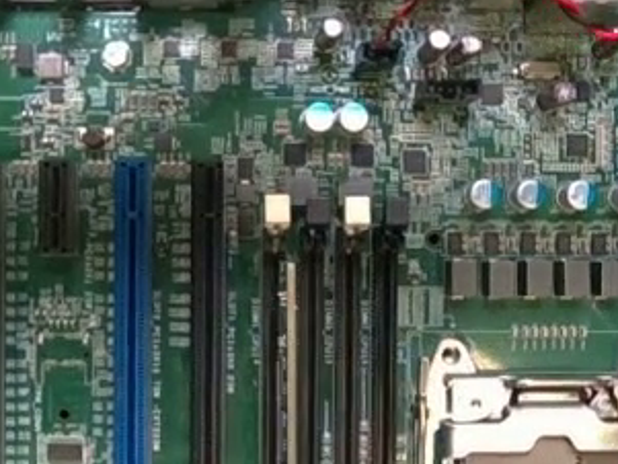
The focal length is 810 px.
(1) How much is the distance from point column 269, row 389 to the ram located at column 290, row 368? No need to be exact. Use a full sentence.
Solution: The straight-line distance between point column 269, row 389 and the ram located at column 290, row 368 is 0.01 m.
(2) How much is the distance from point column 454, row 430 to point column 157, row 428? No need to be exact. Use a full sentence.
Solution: The straight-line distance between point column 454, row 430 and point column 157, row 428 is 0.08 m.
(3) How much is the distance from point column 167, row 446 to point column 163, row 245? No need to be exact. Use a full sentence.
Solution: The straight-line distance between point column 167, row 446 and point column 163, row 245 is 0.06 m.
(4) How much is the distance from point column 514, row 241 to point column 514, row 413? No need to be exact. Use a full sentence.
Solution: The straight-line distance between point column 514, row 241 and point column 514, row 413 is 0.05 m.
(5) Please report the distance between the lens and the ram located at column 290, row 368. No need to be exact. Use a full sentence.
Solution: The distance between the lens and the ram located at column 290, row 368 is 0.22 m.
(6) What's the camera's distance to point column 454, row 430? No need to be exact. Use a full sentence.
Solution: The distance between the lens and point column 454, row 430 is 0.23 m.
